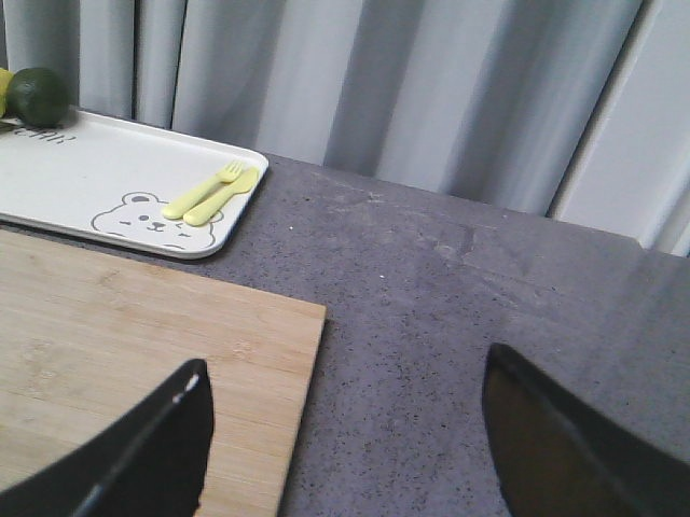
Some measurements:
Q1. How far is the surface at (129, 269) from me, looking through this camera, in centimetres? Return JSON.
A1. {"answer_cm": 43.0}

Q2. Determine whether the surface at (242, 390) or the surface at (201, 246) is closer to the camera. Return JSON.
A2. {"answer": "surface at (242, 390)"}

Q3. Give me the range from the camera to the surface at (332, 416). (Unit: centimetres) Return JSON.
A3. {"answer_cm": 36.5}

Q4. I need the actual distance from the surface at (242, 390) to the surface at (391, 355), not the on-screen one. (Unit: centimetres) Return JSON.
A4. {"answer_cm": 13.3}

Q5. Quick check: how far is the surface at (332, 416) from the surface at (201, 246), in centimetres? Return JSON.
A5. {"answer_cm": 21.8}

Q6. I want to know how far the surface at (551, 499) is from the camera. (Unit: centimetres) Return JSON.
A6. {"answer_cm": 8.3}

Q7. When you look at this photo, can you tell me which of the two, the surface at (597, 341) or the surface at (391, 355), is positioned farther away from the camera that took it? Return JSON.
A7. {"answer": "surface at (597, 341)"}

